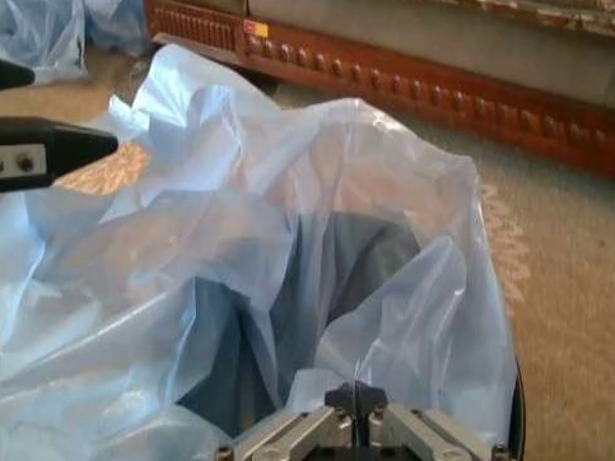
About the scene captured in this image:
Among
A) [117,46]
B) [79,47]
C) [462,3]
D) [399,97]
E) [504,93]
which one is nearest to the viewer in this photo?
[462,3]

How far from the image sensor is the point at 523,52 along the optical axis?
681mm

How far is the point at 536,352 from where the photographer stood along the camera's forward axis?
562 mm

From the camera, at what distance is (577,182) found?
0.811 m

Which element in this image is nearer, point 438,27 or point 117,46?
point 438,27

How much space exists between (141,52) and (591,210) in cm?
111.9

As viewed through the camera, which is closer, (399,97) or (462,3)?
(462,3)

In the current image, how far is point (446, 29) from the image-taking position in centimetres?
72.2

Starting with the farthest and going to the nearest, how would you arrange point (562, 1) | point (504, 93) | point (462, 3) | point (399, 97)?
point (399, 97) → point (504, 93) → point (462, 3) → point (562, 1)

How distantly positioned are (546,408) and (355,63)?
1.826ft

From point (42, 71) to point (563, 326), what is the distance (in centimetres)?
119.0

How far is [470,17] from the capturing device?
696 millimetres

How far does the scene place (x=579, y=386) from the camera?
52.5 centimetres

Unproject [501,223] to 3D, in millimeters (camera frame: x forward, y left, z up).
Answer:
(736, -352, 10)

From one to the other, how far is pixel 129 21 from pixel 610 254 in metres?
1.161

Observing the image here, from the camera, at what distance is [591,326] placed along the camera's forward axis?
588 millimetres

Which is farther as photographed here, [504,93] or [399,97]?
[399,97]

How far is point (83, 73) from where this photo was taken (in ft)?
3.428

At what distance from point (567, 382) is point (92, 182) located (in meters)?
0.845

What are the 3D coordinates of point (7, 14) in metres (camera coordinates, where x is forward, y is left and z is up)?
(1.102, 0.759, 0.408)

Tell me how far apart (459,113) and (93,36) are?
0.934 meters

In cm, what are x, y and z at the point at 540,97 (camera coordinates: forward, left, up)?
(69.1, -39.6, 16.9)

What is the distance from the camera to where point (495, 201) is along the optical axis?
774 millimetres
